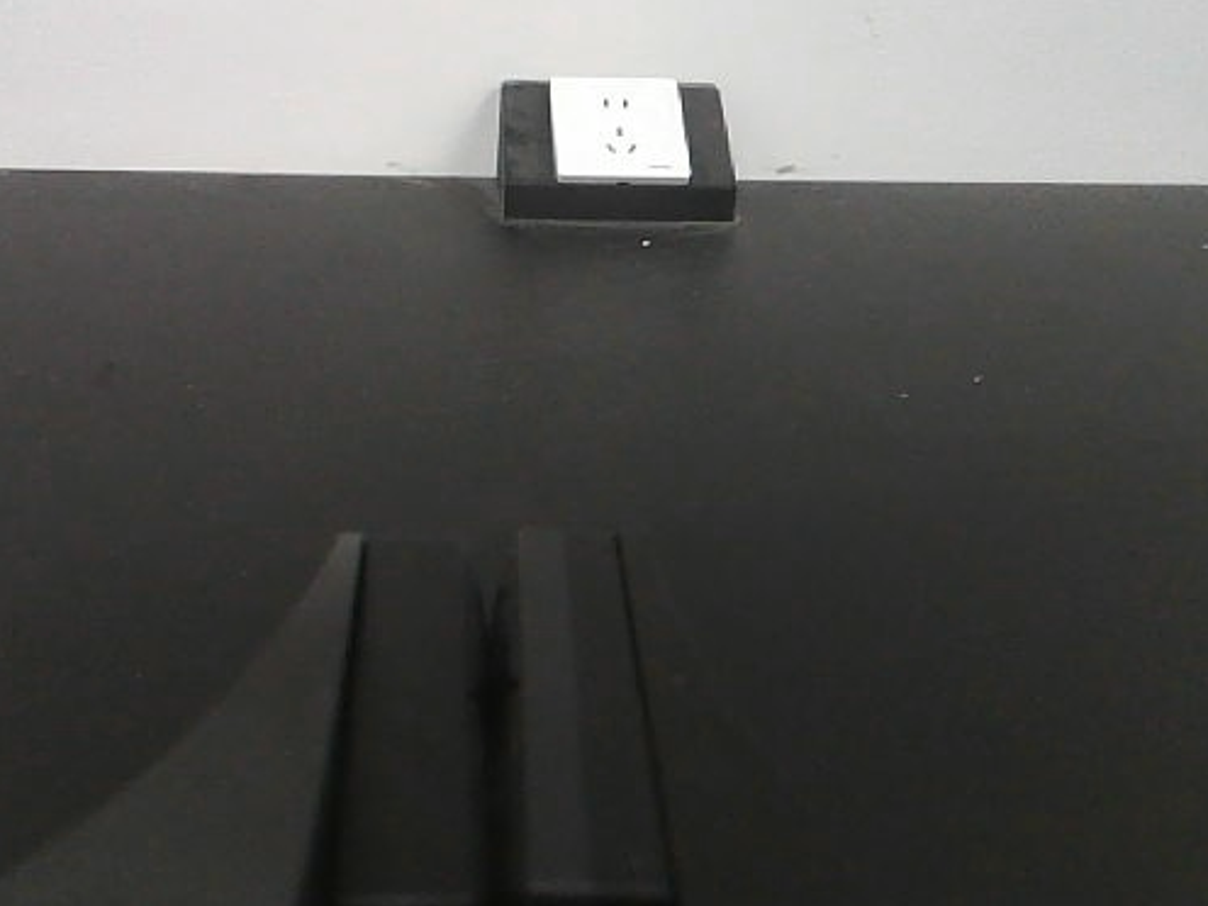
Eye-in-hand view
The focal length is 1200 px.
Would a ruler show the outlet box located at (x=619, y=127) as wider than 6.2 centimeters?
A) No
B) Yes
B
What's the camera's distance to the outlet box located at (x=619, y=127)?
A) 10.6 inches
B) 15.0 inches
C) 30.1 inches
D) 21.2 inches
C
